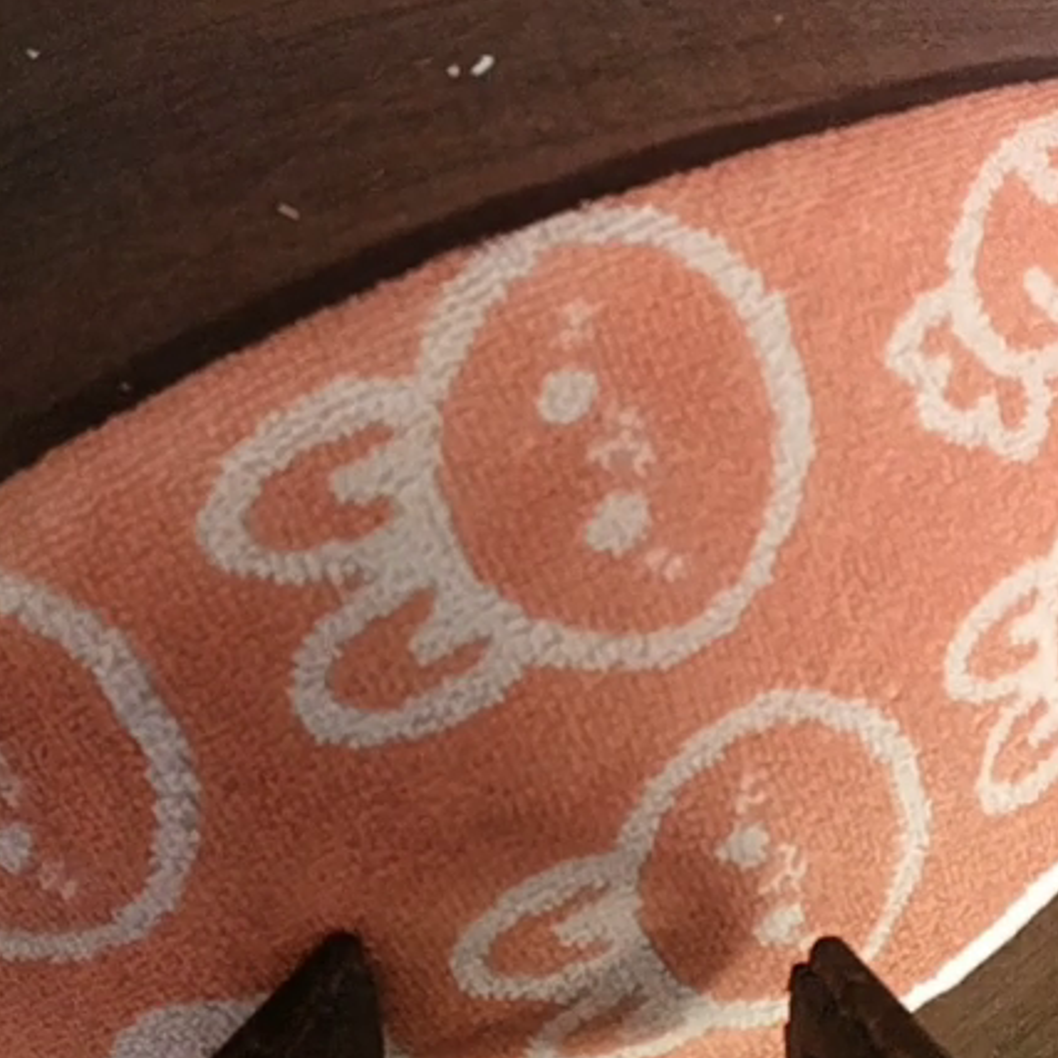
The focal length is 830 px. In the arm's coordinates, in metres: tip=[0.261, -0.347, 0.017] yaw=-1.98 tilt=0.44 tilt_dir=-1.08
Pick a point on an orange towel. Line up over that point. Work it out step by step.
Orange towel: at (603, 625)
Spot straight below the gripper: (573, 968)
Error right in the picture ≈ 0.002 m
Error up in the picture ≈ 0.045 m
Picture right, in the arm's axes = (cos(yaw), sin(yaw)) = (cos(-1.98), sin(-1.98)) = (-0.398, -0.917)
Picture up, in the arm's axes = (-sin(yaw), cos(yaw)) = (0.917, -0.398)
Move = error right × picture right + error up × picture up = 0.002 × (-0.398, -0.917) + 0.045 × (0.917, -0.398) = (0.040, -0.020) m
Goal = tip + move = (0.261, -0.347) + (0.040, -0.020) = (0.301, -0.367) m
Length of the move = √(0.040² + (-0.020)²) = 0.045 m
Lined up before the move (within 0.02 m)? 0.045 ≥ 0.02, so no
